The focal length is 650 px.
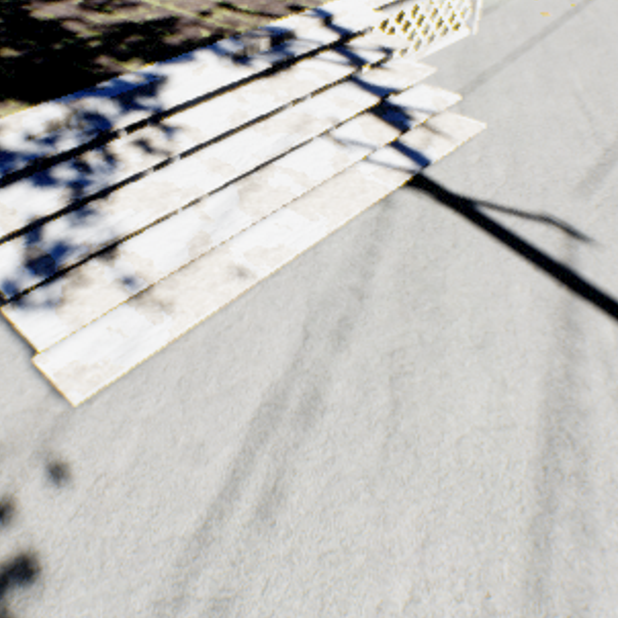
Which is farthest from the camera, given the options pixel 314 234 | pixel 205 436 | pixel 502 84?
pixel 502 84

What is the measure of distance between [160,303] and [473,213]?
2.68 metres

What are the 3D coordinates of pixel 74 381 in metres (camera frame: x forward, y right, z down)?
(3.78, -1.33, 0.39)

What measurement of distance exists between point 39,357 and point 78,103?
71.2 inches

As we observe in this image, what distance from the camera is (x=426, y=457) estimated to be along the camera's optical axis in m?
3.76

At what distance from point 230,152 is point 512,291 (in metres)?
2.28

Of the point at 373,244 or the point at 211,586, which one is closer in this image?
the point at 211,586

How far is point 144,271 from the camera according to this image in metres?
4.17

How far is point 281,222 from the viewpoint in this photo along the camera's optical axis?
194 inches

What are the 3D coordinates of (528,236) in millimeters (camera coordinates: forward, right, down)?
(5203, 1696, -600)

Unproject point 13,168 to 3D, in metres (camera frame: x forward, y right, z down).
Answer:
(3.94, -1.88, -0.89)

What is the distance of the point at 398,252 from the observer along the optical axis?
197 inches

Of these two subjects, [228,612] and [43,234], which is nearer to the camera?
[228,612]

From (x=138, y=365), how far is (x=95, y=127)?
166 centimetres

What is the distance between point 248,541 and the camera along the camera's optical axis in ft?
11.1

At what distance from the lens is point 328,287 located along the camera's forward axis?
4.70 metres

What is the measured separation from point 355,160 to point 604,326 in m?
2.15

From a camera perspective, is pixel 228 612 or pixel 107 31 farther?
pixel 107 31

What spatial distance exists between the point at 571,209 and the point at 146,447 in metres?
3.85

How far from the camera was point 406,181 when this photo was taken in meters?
5.74

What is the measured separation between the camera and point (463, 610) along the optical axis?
322cm

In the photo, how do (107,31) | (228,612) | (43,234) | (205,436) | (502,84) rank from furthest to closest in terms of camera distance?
(502,84)
(107,31)
(43,234)
(205,436)
(228,612)

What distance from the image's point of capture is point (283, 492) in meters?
3.57
